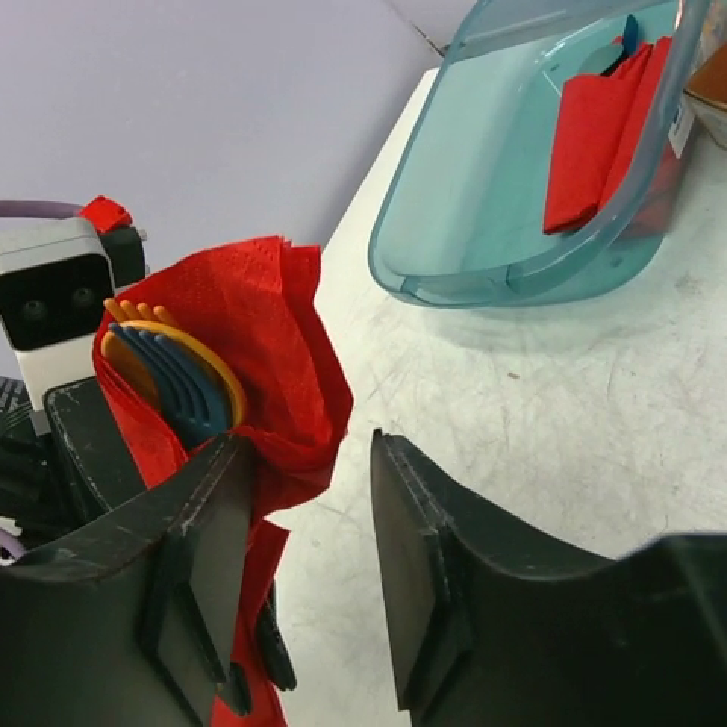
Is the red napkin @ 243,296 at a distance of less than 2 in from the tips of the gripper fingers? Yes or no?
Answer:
Yes
